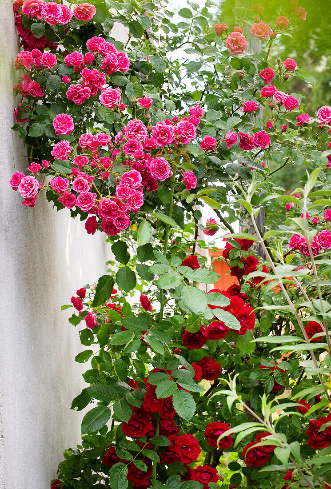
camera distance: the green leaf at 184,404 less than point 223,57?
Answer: Yes.
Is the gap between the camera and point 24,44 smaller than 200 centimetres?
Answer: Yes.
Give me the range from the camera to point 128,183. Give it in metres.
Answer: Roughly 1.074 metres.
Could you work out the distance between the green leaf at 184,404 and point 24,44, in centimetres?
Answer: Roughly 79.0 centimetres.
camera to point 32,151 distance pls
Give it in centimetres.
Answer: Roughly 120.3 centimetres.
